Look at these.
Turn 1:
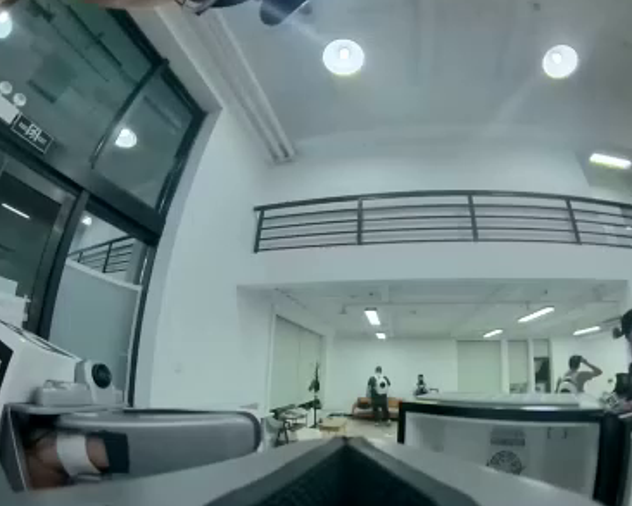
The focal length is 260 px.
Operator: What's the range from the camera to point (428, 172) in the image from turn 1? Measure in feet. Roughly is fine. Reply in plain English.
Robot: The camera is separated from point (428, 172) in the image from turn 1 by 12 feet.
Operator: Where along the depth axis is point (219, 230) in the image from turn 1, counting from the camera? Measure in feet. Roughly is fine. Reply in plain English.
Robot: In camera coordinates, point (219, 230) in the image from turn 1 has a depth of 11 feet.
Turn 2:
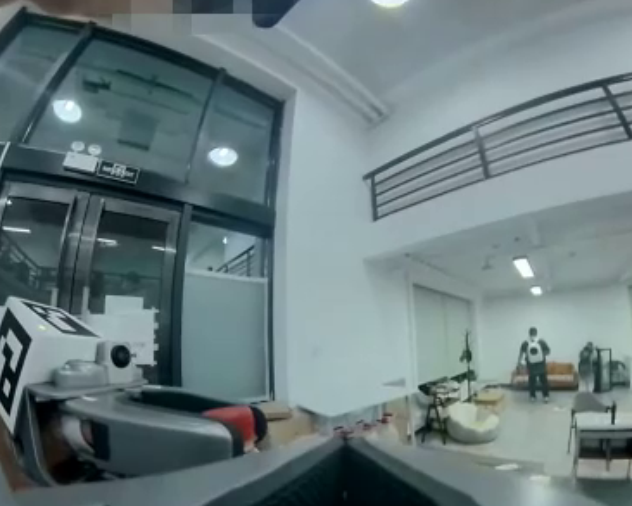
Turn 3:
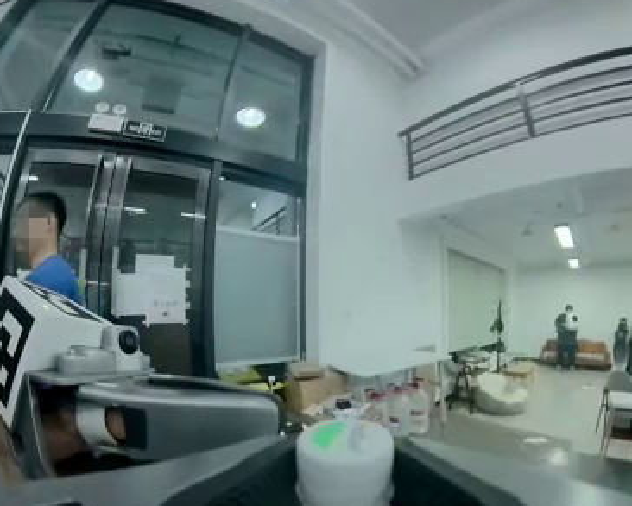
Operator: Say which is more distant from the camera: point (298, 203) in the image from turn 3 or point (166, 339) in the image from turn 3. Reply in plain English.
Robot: Comparing point (166, 339) in the image from turn 3 and point (298, 203) in the image from turn 3, the more distant object is point (298, 203) in the image from turn 3.
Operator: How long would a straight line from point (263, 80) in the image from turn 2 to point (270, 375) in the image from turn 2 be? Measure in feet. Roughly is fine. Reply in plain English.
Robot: Measured point to point, point (263, 80) in the image from turn 2 and point (270, 375) in the image from turn 2 are 12 feet apart.
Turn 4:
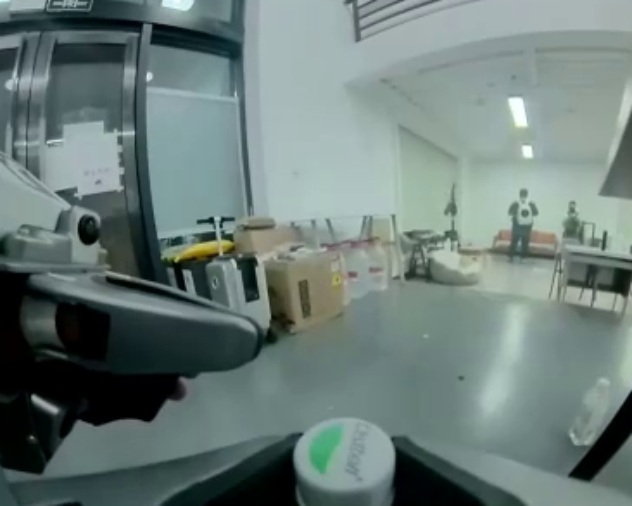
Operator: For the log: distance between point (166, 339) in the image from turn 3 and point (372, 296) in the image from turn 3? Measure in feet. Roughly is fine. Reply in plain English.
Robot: Point (166, 339) in the image from turn 3 and point (372, 296) in the image from turn 3 are 7 feet apart.
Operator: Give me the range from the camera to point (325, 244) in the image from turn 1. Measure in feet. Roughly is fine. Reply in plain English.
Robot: Point (325, 244) in the image from turn 1 appears at a camera distance of 12 feet.
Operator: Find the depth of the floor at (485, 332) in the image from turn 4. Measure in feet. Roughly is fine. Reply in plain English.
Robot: Looking through the camera, the floor at (485, 332) in the image from turn 4 is about 4 feet away.
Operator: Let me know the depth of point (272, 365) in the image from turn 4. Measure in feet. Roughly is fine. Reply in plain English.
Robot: Point (272, 365) in the image from turn 4 is at a depth of 4 feet.
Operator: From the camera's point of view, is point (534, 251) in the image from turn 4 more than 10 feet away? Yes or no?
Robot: Yes
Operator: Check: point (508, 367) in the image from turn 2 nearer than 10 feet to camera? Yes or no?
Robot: No
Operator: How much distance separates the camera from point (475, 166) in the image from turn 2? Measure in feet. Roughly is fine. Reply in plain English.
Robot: The distance from the camera to point (475, 166) in the image from turn 2 is 8 feet.
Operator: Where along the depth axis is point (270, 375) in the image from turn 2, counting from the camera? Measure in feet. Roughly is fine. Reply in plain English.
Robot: The distance between the lens and point (270, 375) in the image from turn 2 is 8 feet.
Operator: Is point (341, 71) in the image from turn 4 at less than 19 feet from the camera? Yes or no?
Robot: Yes
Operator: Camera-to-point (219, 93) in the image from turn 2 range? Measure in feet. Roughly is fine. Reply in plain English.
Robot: Along the camera's viewing axis, point (219, 93) in the image from turn 2 is 10 feet out.
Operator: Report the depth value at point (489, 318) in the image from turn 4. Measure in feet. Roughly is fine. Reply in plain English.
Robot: The photo places point (489, 318) in the image from turn 4 at a depth of 5 feet.
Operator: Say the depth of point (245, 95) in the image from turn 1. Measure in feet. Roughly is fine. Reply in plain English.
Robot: Point (245, 95) in the image from turn 1 appears at a camera distance of 12 feet.
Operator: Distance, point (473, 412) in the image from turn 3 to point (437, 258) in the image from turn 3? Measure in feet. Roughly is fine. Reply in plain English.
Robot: Going straight from point (473, 412) in the image from turn 3 to point (437, 258) in the image from turn 3 covers 8 feet.
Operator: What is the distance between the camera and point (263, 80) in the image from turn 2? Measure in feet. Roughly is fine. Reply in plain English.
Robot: From where the picture was taken, point (263, 80) in the image from turn 2 is about 11 feet away.
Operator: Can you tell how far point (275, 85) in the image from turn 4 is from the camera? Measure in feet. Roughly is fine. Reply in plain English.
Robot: Point (275, 85) in the image from turn 4 has a depth from the camera of 8 feet.
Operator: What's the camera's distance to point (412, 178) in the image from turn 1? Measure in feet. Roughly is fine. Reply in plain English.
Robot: Measured from the camera, point (412, 178) in the image from turn 1 is 12 feet away.
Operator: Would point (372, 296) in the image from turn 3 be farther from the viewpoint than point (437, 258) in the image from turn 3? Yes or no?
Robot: No
